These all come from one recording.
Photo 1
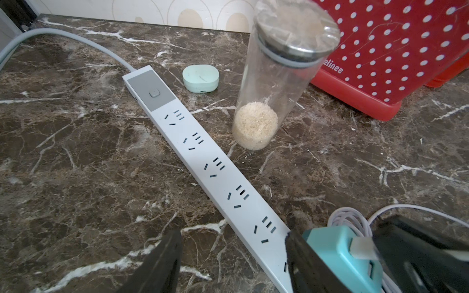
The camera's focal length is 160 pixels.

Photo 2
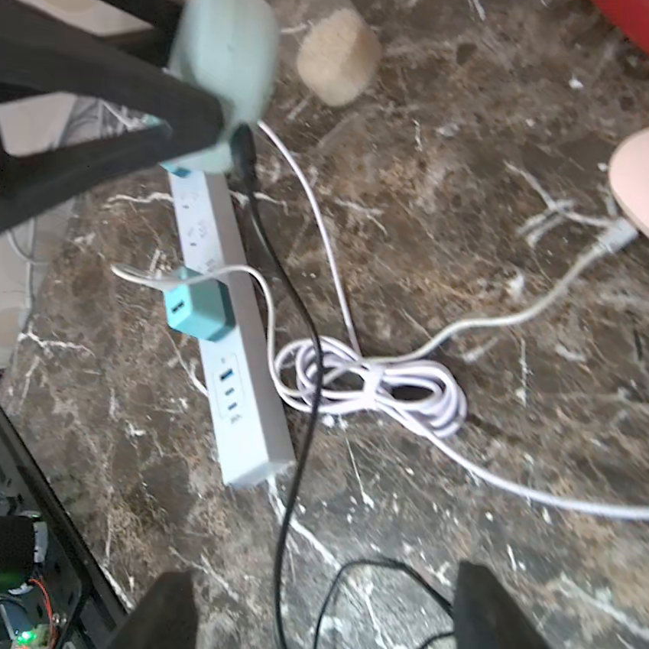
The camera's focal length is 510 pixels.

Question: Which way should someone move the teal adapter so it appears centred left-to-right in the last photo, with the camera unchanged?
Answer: Right.

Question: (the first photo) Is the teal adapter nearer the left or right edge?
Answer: Right.

